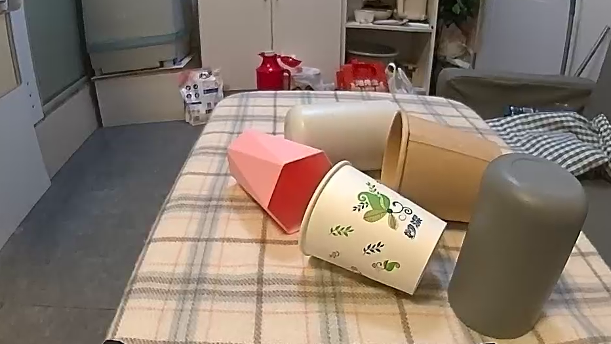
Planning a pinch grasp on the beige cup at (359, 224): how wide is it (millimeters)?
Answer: I'd put it at 57mm.
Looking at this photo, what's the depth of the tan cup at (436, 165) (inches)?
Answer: It's roughly 11.3in from the lens.
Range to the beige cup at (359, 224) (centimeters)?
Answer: The depth is 24.6cm.
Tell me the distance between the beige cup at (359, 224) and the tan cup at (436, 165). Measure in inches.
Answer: I get 3.5in.
